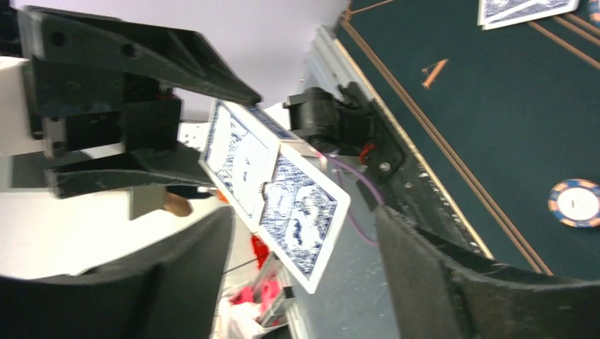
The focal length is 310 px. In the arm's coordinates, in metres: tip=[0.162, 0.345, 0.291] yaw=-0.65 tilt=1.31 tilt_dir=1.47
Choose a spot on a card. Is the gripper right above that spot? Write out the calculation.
Card: at (303, 218)
Going straight down, the gripper lands at: (317, 227)
Offset right in the picture ≈ -0.008 m
Offset up in the picture ≈ 0.004 m
Picture right, in the arm's axes = (cos(yaw), sin(yaw)) = (cos(-0.65), sin(-0.65)) = (0.796, -0.605)
Picture up, in the arm's axes = (-sin(yaw), cos(yaw)) = (0.605, 0.796)
Move = offset right × picture right + offset up × picture up = -0.008 × (0.796, -0.605) + 0.004 × (0.605, 0.796) = (-0.004, 0.008) m
Goal = tip + move = (0.162, 0.345) + (-0.004, 0.008) = (0.158, 0.353) m
Distance to move = √((-0.004)² + 0.008²) = 0.009 m
Lined up (within 0.02 m)? 0.009 < 0.02, so yes
